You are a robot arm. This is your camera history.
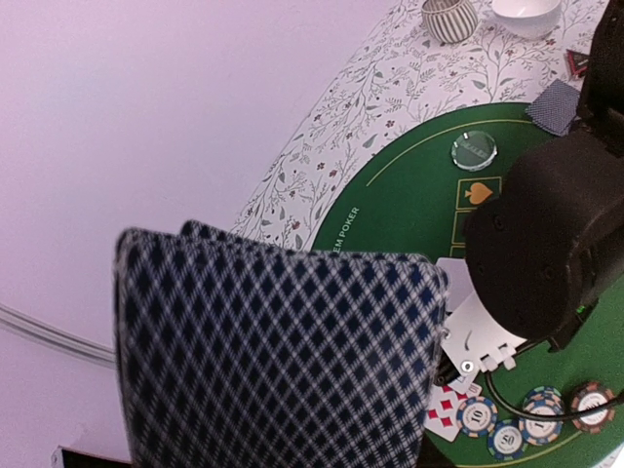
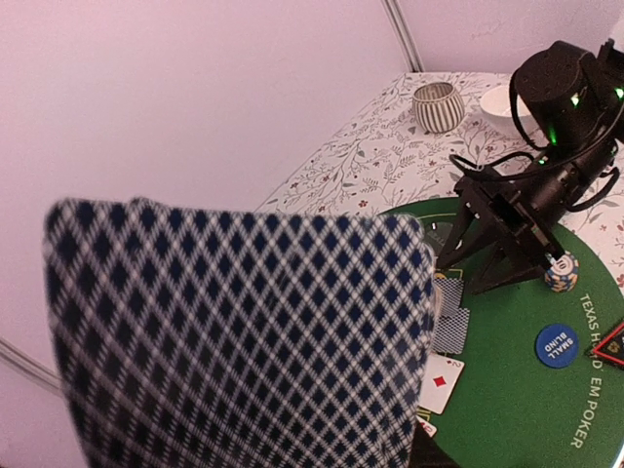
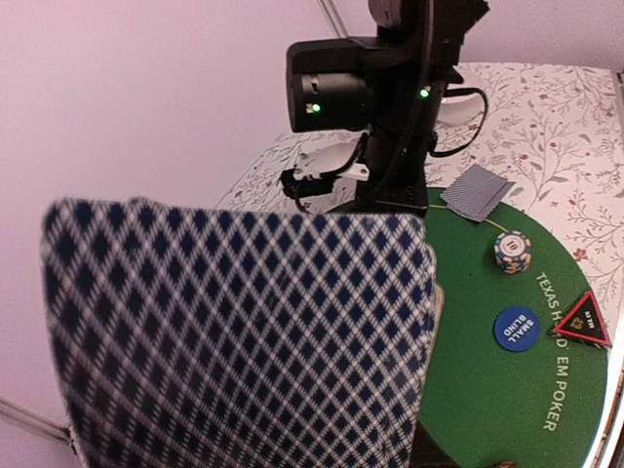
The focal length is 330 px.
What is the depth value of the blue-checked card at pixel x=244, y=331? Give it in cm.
5.1 centimetres
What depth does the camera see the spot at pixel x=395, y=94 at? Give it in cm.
22.7 centimetres
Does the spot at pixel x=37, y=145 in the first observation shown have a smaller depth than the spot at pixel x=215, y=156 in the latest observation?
yes
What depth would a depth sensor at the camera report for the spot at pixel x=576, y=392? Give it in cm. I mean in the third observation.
20.5 centimetres
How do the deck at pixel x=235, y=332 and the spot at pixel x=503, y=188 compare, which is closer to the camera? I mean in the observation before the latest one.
the deck at pixel x=235, y=332
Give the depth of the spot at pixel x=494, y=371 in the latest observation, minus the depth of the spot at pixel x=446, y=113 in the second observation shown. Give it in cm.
-28.1 centimetres
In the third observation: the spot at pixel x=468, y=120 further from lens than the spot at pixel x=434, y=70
yes
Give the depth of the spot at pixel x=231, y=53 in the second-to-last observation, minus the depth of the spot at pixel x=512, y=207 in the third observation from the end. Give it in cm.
46.7 centimetres
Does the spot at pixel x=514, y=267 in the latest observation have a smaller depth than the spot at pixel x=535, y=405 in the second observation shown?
no
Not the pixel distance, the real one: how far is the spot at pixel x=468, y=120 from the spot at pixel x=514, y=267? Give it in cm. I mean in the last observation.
29.5 centimetres
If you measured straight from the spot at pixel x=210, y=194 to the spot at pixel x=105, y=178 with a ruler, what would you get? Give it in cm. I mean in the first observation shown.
20.5 centimetres
